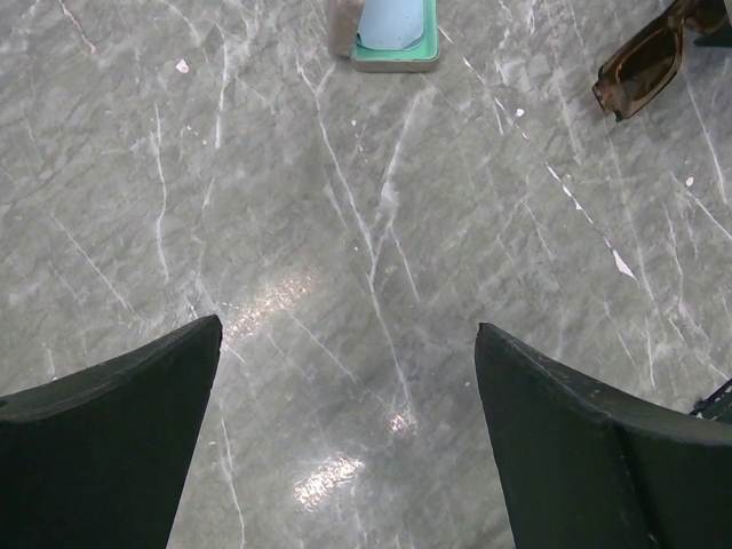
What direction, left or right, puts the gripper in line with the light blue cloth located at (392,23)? Right
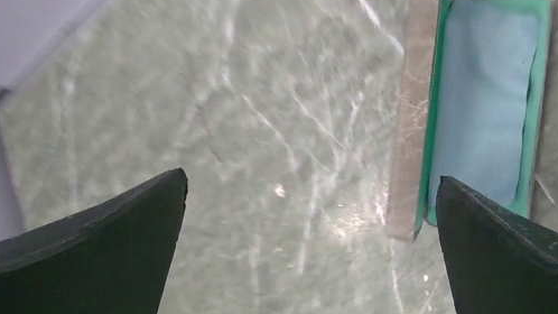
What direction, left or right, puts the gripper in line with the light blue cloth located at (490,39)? Right
